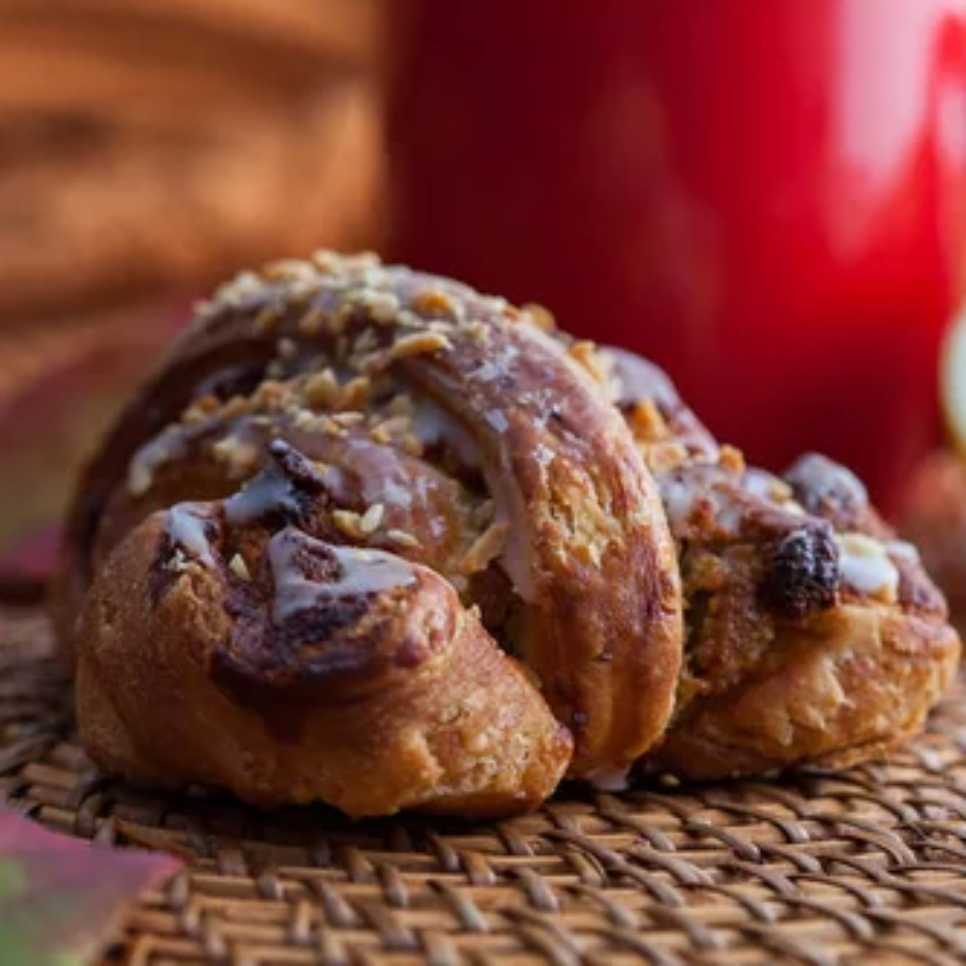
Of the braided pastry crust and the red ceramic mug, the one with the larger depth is the red ceramic mug.
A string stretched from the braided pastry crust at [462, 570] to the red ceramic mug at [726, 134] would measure 11 cm.
